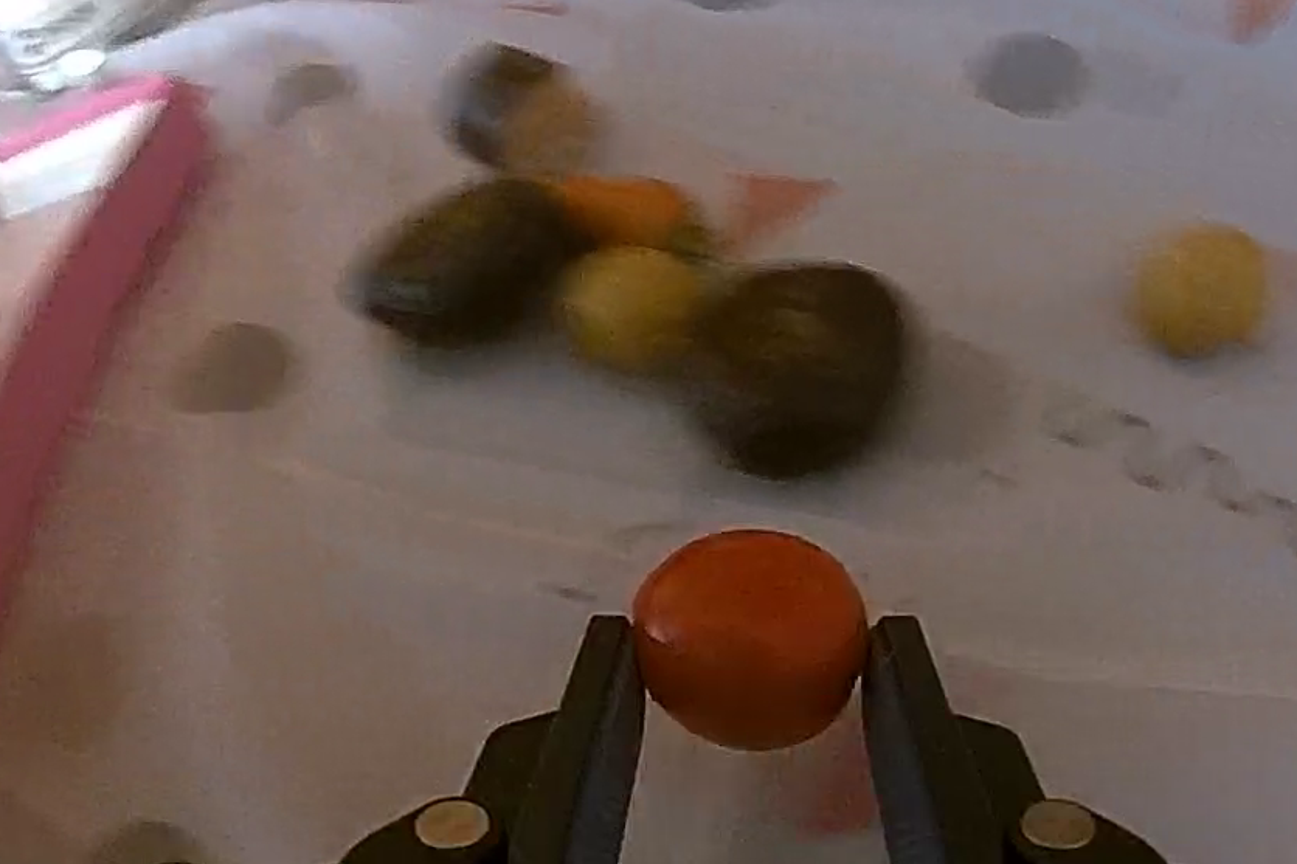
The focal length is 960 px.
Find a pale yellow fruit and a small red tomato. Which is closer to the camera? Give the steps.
Pale yellow fruit: at (629, 307), depth ≈ 17.8 cm
Small red tomato: at (753, 660), depth ≈ 10.9 cm
Comparison: 10.9 < 17.8
Answer: small red tomato
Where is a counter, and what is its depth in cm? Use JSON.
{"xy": [1083, 51], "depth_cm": 24.1}
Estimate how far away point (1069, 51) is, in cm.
24.1
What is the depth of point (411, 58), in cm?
27.4
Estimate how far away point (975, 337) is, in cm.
18.9
